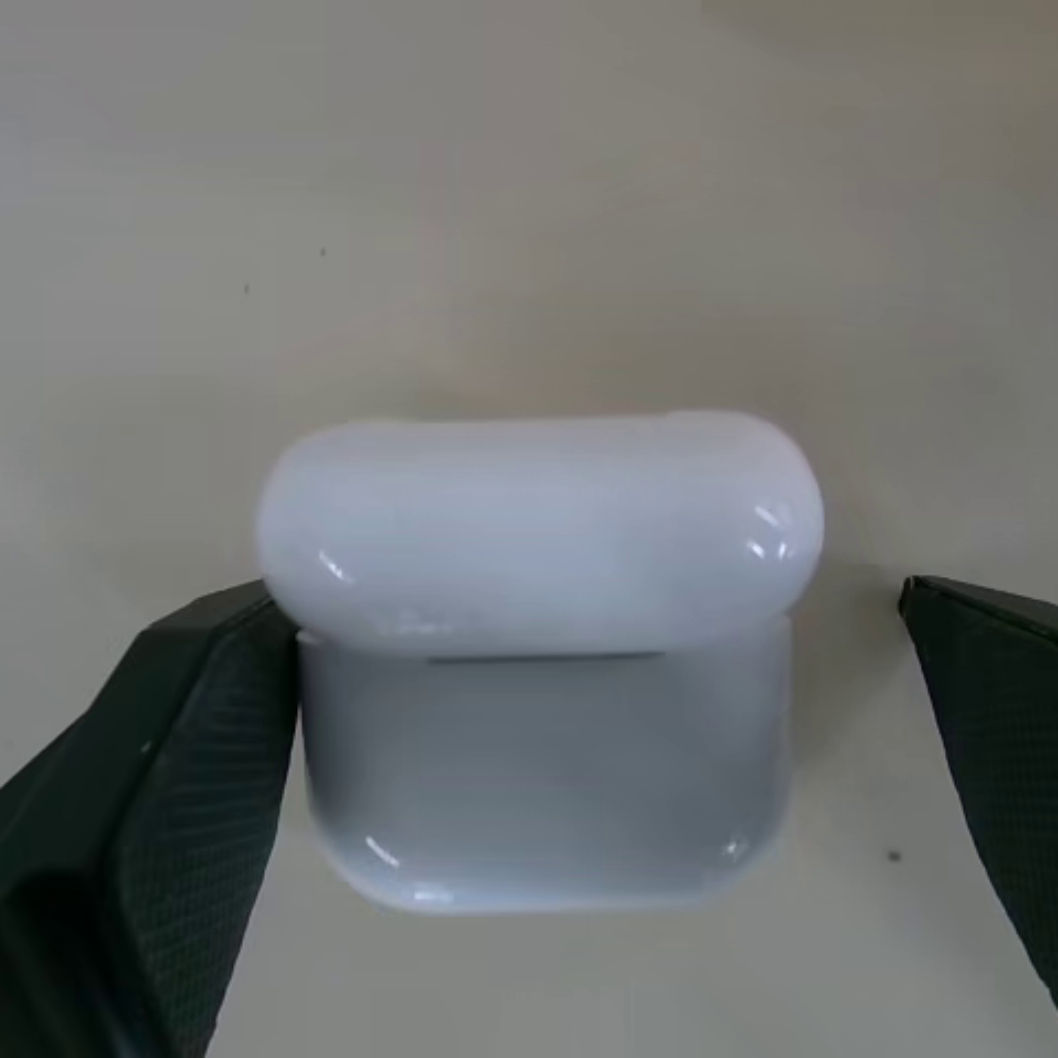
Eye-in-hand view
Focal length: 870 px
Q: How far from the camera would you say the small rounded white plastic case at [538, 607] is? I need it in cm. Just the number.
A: 7.5
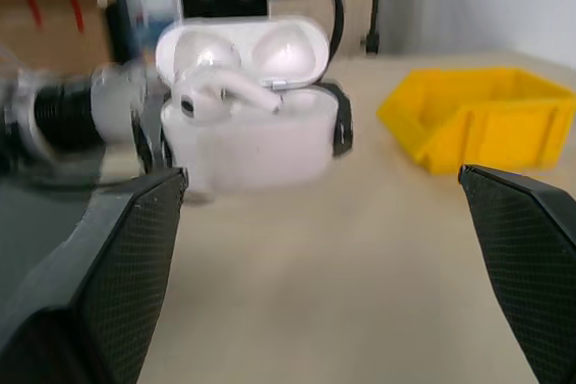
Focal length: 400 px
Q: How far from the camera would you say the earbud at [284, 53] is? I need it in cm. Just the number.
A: 16.7
